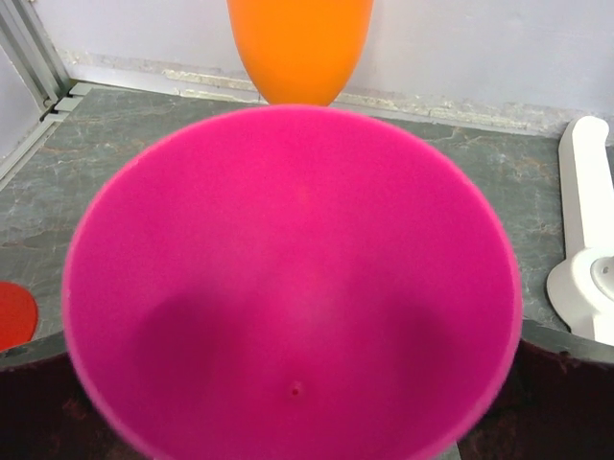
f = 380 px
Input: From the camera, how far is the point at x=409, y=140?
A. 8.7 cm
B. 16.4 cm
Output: A. 8.7 cm
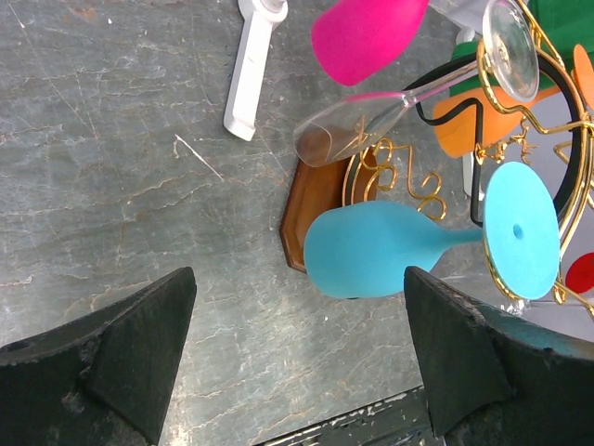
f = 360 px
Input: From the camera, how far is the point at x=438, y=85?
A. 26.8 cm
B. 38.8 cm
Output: A. 26.8 cm
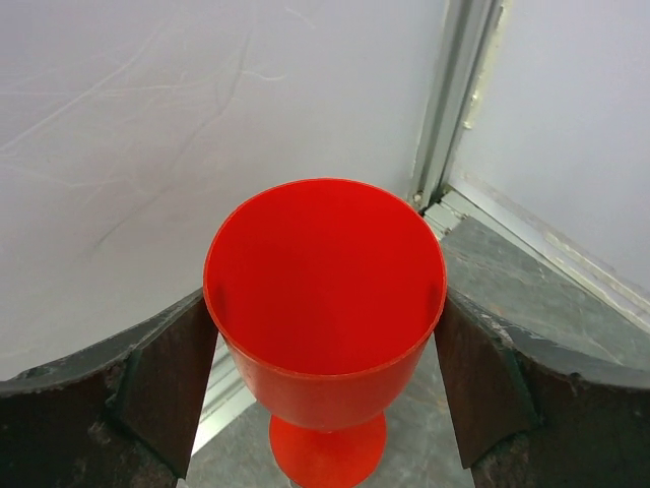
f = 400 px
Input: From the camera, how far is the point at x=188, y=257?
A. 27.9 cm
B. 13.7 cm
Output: A. 27.9 cm
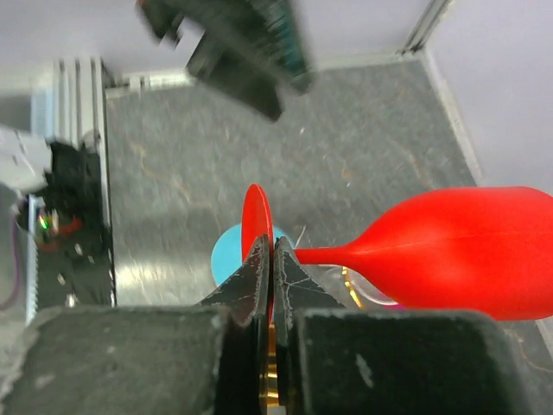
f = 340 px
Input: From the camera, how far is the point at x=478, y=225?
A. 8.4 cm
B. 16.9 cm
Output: B. 16.9 cm
